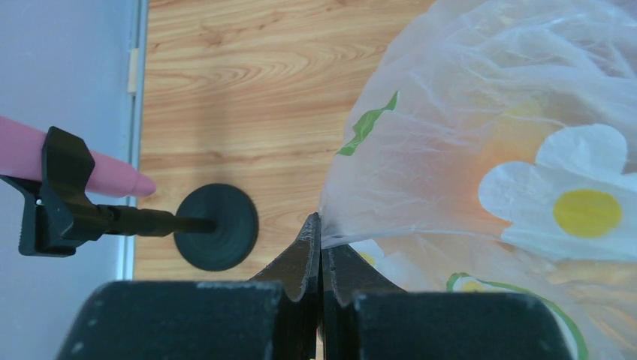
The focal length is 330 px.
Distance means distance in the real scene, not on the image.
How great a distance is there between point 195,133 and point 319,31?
0.22 metres

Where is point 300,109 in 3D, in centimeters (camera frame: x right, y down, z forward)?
(-3.0, -9.5, 42.1)

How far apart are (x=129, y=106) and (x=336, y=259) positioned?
1.695 feet

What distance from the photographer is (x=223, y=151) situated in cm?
42.6

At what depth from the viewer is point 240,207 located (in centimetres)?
39.5

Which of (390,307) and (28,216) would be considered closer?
(390,307)

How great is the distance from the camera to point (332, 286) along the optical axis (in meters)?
0.07

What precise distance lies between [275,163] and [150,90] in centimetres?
21.7

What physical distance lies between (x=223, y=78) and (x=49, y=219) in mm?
302

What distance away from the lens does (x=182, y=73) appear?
454 millimetres

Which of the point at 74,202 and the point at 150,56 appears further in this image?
the point at 150,56

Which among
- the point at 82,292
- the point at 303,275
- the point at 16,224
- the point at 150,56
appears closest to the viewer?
the point at 303,275

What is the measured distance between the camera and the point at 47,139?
0.20 meters

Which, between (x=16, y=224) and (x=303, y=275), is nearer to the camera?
(x=303, y=275)

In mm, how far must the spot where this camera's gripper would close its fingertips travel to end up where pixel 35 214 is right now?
177

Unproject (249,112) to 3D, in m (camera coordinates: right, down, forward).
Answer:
(-0.100, -0.093, 0.430)

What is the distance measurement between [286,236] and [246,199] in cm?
6.8

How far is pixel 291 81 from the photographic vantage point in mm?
429

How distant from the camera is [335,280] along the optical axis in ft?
0.25

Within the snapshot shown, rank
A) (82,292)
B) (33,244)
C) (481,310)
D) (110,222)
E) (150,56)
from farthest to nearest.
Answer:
(150,56) > (82,292) > (110,222) > (33,244) > (481,310)

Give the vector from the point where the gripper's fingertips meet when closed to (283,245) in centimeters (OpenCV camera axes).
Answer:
(-4.8, 5.9, 24.6)

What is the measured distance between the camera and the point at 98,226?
0.21 meters

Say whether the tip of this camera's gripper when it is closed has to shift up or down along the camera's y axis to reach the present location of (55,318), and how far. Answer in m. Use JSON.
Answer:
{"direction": "down", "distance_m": 0.142}

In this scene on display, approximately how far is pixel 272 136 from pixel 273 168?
42mm

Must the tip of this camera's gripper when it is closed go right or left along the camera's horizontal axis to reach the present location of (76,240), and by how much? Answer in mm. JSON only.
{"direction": "left", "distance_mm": 152}

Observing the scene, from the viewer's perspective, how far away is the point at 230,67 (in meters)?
0.45

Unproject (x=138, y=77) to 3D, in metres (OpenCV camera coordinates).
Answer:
(-0.275, -0.157, 0.477)
